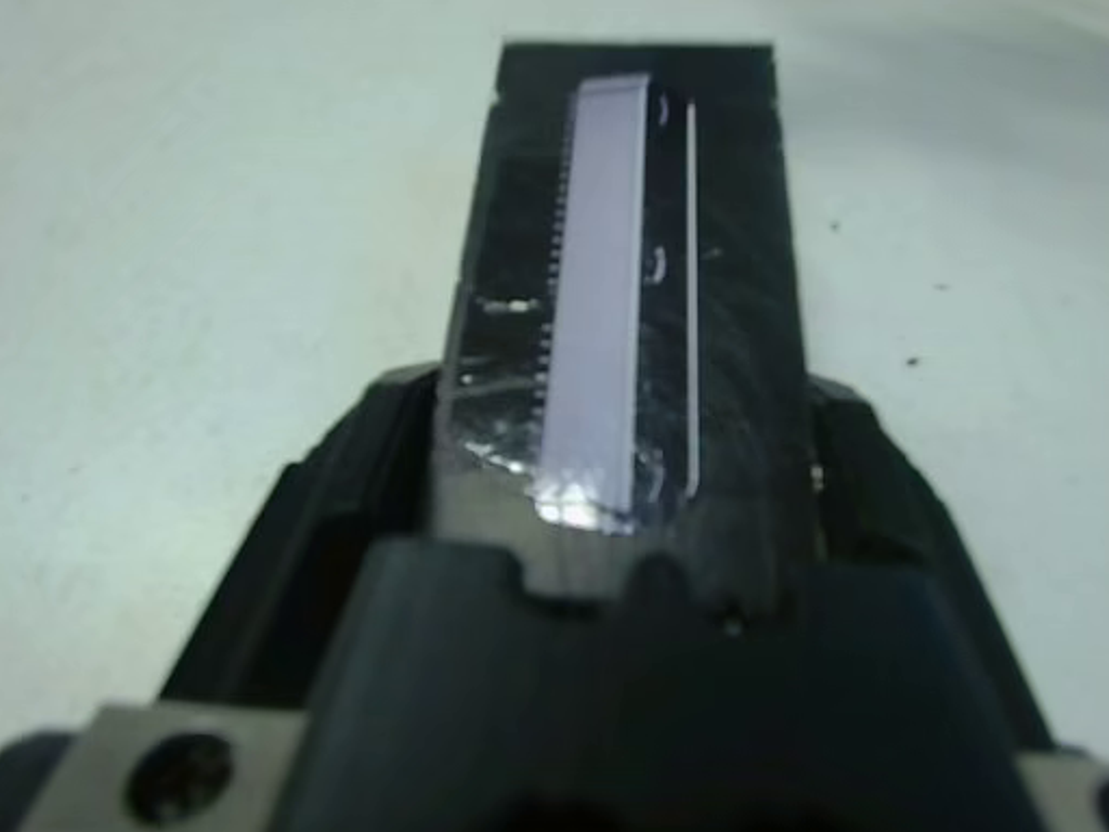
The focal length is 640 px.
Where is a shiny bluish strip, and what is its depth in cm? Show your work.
Pixel: (601, 237)
Endpoints: (554, 299), (639, 302)
Span in pixels = sqrt((639 - 554)^2 + (302 - 299)^2) = 85 px
True span ≈ 1.4 cm
Distance = focal length * true span / span in pixels = 640 * 1.4 / 85 = 10.5 cm
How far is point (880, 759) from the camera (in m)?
0.046
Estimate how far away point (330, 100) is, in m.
0.175
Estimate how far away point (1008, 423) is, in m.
0.159
